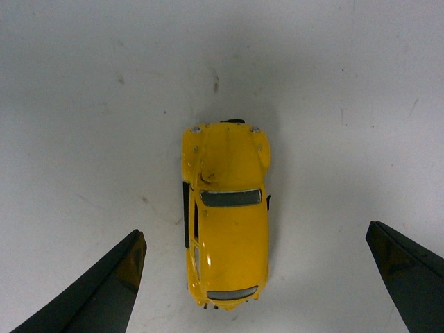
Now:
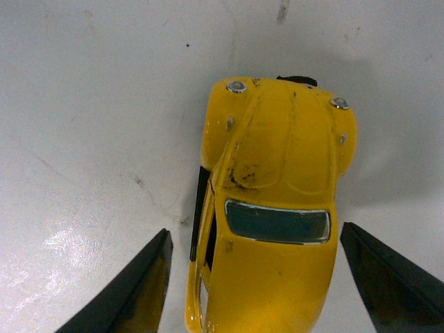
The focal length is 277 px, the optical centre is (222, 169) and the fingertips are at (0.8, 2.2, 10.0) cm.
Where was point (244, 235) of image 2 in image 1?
[213, 206]
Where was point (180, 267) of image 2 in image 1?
[180, 257]
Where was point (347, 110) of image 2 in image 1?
[259, 132]
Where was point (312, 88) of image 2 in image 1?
[240, 124]
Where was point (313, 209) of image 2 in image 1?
[251, 189]
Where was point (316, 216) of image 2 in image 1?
[253, 192]
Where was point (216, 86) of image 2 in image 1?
[184, 131]
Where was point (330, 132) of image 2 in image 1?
[251, 145]
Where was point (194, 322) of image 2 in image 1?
[196, 287]
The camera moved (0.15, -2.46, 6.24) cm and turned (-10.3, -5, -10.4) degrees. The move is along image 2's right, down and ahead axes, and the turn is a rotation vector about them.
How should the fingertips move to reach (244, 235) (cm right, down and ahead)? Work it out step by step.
In image 1: (213, 206)
Lens distortion: small
With the camera's turn undone = (213, 206) rotated by (10.3, 5, 10.4) degrees = (235, 156)
Shift in y = 156 − 235 = -79 px
Pixels from centre = 156 − 169 = -13 px
Depth = (focal length × move down − pixels from centre × move ahead) ÷ shift = (277 × (-2.46) − (-13) × 6.24) ÷ (-79) = (-681.42 − (-81.12)) ÷ (-79) = -600.3 ÷ (-79) = 7.6 cm
Right of the camera = (x − centre x) × depth ÷ focal length = (244 − 222) × 7.6 ÷ 277 = 0.6 cm
Down from the camera = (y − centre y) × depth ÷ focal length = (235 − 169) × 7.6 ÷ 277 = 1.8 cm
From the fingertips = (right, down, depth) − fingertips = (0.6, 1.8, 7.6) − (0.8, 2.2, 10.0) = (-0.2, -0.4, -2.4) cm
Between the fingers? maybe
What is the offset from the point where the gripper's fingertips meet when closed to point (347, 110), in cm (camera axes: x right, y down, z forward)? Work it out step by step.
In image 1: (259, 132)
Lens distortion: small
With the camera's turn undone = (259, 132) rotated by (10.3, 5, 10.4) degrees = (297, 89)
Shift in x = 297 − 347 = -50 px
Pixels from centre = 297 − 222 = 75 px
Depth = (focal length × move right − pixels from centre × move ahead) ÷ shift = (277 × 0.15 − 75 × 6.24) ÷ (-50) = (41.55 − 468) ÷ (-50) = -426.45 ÷ (-50) = 8.5 cm
Right of the camera = (x − centre x) × depth ÷ focal length = (347 − 222) × 8.5 ÷ 277 = 3.8 cm
Down from the camera = (y − centre y) × depth ÷ focal length = (110 − 169) × 8.5 ÷ 277 = -1.8 cm
From the fingertips = (right, down, depth) − fingertips = (3.8, -1.8, 8.5) − (0.8, 2.2, 10.0) = (3.0, -4.0, -1.5) cm
Between the fingers? no
